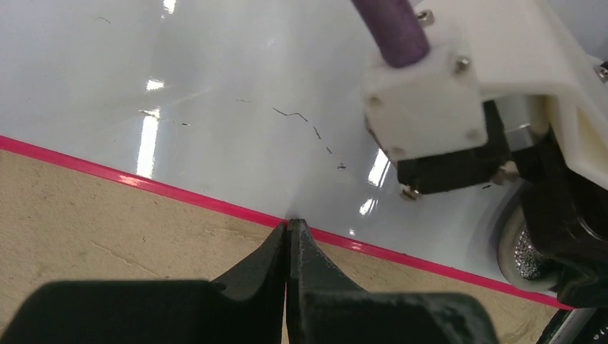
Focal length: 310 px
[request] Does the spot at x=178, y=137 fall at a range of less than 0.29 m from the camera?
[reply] yes
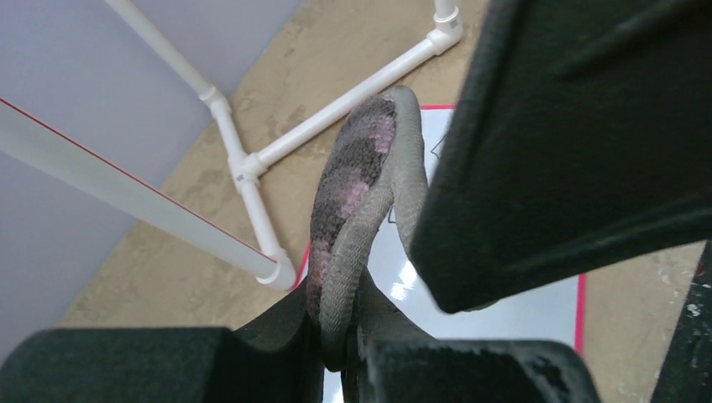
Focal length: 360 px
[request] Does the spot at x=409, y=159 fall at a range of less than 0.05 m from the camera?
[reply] no
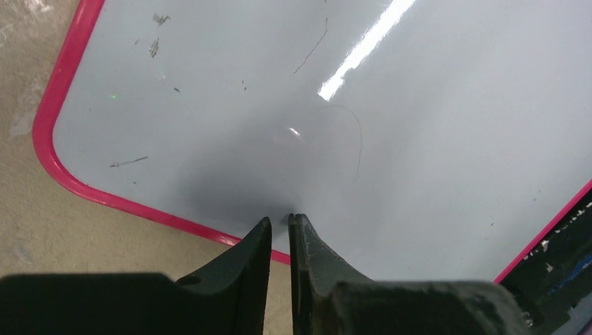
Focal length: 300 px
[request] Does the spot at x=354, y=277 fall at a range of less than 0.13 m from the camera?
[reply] yes
